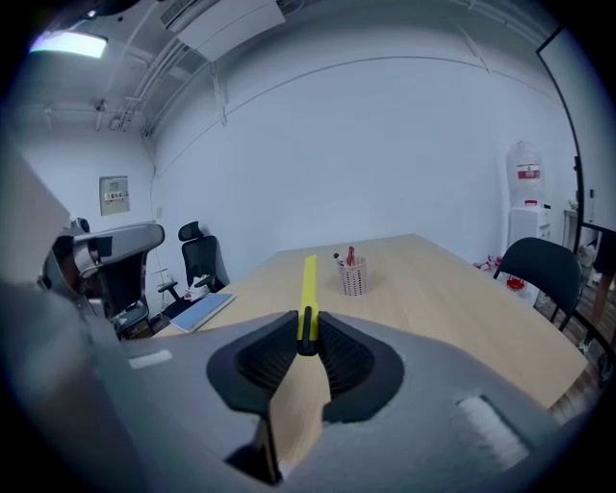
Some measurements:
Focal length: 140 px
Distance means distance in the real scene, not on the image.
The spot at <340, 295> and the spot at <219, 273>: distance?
about 58.5 inches
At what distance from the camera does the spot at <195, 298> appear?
about 42.0 inches
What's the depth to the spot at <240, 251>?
about 49.4 inches
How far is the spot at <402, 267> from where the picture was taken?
about 18.4 inches
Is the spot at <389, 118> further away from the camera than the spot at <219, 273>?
no
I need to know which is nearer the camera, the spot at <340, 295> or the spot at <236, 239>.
the spot at <340, 295>
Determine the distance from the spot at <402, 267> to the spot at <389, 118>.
about 36.0 inches
